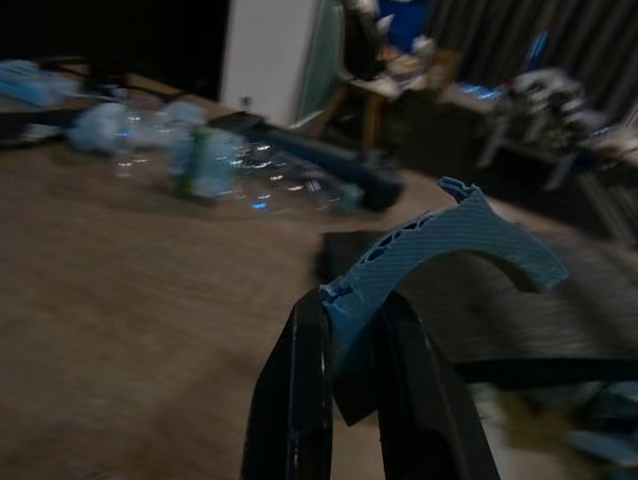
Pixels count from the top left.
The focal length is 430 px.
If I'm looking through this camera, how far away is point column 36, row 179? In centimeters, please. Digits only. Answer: 32.3
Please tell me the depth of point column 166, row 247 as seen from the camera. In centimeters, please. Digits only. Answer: 29.2
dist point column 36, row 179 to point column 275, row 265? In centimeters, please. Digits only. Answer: 19.6
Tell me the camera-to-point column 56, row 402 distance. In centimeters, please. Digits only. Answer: 18.4
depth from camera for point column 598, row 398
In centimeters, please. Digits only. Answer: 23.6
